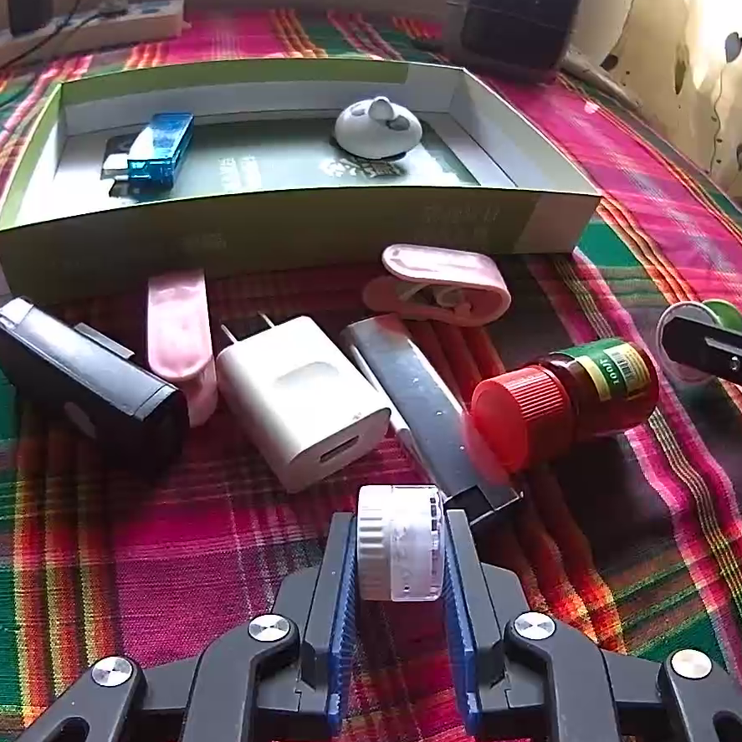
How wide is the red-capped bottle, for grasping purposes?
About 2.5 cm.
For the blue USB stick and the small white ribbed jar, which is farther from the camera?
The blue USB stick is further away.
Okay, the white round hook versus the red-capped bottle: which one's closer to the camera?
Pretty sure it's the red-capped bottle.
How far is the white charger from me, looking through this camera?
12.7 cm.
Based on this photo, what's the distance between the small white ribbed jar located at (399, 540) and the red-capped bottle located at (562, 391)?
About 6.4 cm.
I'd like to know the width of the small white ribbed jar.
Looks like 1.9 cm.
